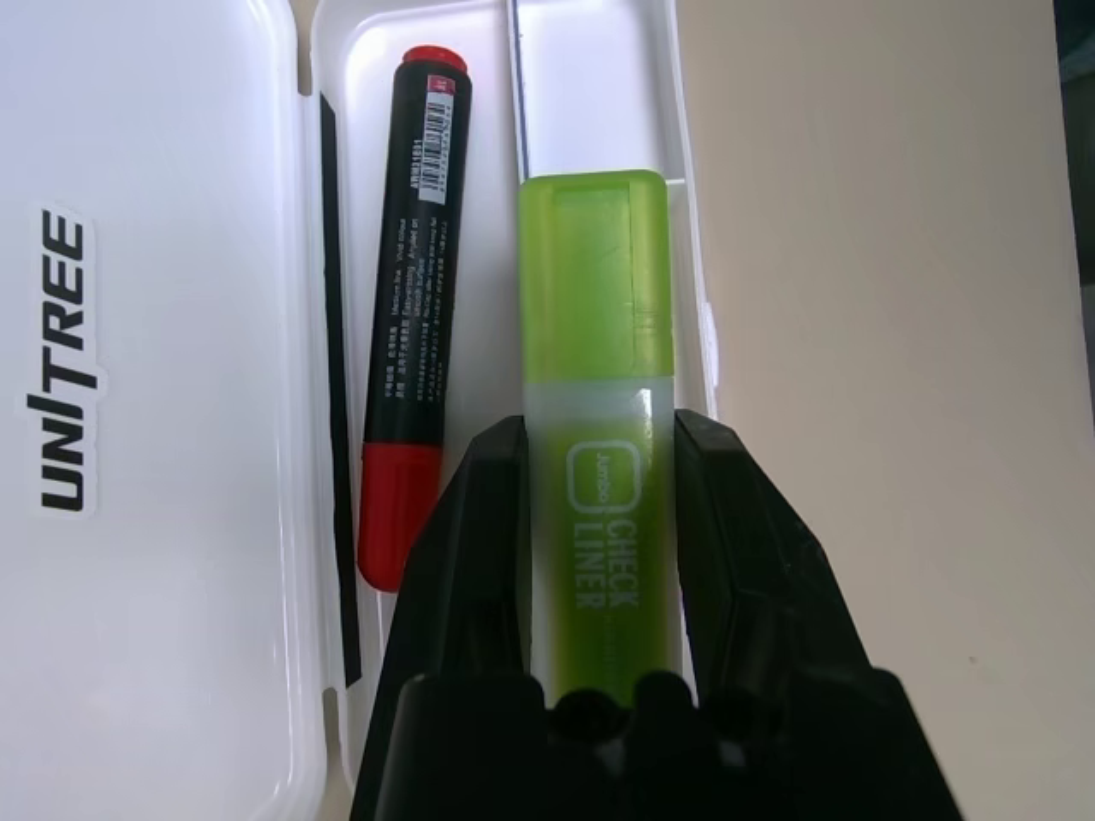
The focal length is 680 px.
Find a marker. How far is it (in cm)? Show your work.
Position in the image: (408, 325)
Opposite edges: (391, 591), (435, 47)
Size in pixels = √((435 - 391)² + (591 - 47)²) = 546 px
Physical size ≈ 12.4 cm
Depth = focal length × physical size / size in pixels = 680 × 12.4 / 546 = 15.4 cm
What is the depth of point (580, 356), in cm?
10.6
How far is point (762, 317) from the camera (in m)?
0.161
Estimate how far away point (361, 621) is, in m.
0.152
